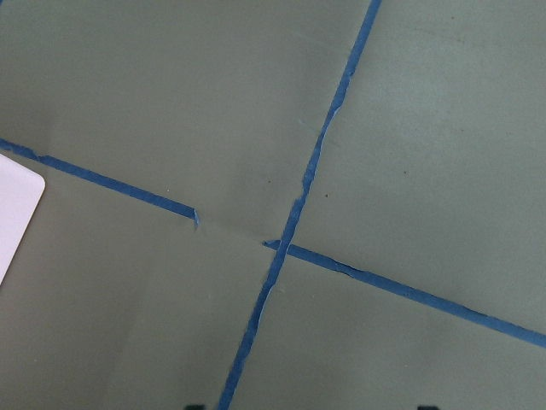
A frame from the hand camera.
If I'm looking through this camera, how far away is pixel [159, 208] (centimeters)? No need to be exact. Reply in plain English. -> Looking through the camera, pixel [159, 208] is about 38 cm away.
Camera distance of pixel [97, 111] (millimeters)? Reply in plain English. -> The z-distance from the camera to pixel [97, 111] is 403 mm.
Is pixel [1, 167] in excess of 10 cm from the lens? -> Yes.
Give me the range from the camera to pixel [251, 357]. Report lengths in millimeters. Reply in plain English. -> In this image, the depth of pixel [251, 357] is roughly 343 mm.
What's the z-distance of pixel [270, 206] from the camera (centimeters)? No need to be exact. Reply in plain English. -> The camera is separated from pixel [270, 206] by 37 cm.
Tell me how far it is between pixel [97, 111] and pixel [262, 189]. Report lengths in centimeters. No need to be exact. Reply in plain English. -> The distance from pixel [97, 111] to pixel [262, 189] is 19 cm.
